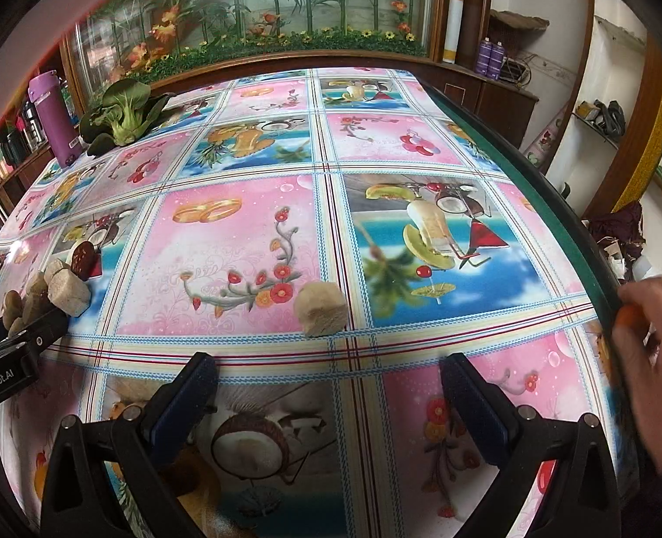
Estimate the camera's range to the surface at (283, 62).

About 87.2 cm.

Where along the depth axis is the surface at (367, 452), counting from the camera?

About 8.8 cm.

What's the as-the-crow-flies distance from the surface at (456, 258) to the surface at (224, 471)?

About 16.4 cm.

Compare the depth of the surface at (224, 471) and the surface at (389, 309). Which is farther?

The surface at (389, 309).

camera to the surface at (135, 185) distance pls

About 20.5 cm.

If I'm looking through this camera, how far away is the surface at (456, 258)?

About 15.0 cm.

